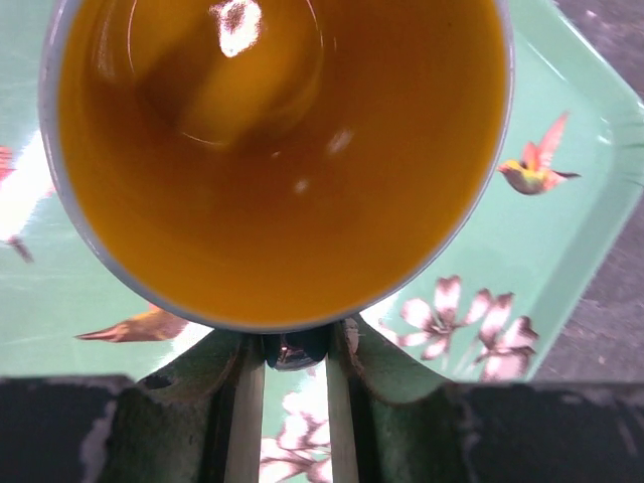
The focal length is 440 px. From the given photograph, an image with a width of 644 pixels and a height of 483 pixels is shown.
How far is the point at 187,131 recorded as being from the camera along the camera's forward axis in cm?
16.7

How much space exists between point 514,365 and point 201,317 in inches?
9.57

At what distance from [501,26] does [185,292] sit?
0.09 meters

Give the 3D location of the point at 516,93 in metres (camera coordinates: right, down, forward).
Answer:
(0.103, -0.079, 0.236)

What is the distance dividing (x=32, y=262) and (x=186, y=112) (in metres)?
0.09

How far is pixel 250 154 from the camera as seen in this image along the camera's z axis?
0.17m

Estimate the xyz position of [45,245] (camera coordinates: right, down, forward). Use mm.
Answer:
(-113, 1, 172)

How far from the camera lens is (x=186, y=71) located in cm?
16.1

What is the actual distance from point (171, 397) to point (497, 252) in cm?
23.1

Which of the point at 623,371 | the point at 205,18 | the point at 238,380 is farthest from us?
the point at 623,371

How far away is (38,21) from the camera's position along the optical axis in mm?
155

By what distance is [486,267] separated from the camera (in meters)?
0.26

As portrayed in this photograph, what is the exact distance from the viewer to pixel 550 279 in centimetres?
27.4

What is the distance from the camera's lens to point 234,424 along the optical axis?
2.89 inches

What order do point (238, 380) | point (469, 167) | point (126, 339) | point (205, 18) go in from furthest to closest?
point (126, 339)
point (205, 18)
point (469, 167)
point (238, 380)

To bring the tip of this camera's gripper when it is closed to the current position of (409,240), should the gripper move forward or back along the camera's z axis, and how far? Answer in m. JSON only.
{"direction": "back", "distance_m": 0.045}

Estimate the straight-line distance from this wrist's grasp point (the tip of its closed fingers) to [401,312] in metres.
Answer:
0.11

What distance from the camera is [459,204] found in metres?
0.10

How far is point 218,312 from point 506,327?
230 millimetres

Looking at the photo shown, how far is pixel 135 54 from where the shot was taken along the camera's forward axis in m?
0.15

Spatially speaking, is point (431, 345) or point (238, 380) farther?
point (431, 345)

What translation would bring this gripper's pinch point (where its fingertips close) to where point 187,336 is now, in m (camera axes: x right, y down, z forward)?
(-0.054, 0.026, 0.053)

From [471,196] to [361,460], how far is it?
6.0cm

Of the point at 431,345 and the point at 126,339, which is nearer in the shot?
the point at 126,339

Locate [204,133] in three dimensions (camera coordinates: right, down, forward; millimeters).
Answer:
(-47, -43, 169)

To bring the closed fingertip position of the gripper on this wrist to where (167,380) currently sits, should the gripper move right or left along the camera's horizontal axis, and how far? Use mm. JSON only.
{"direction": "left", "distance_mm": 17}

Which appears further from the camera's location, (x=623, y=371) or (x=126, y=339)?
(x=623, y=371)
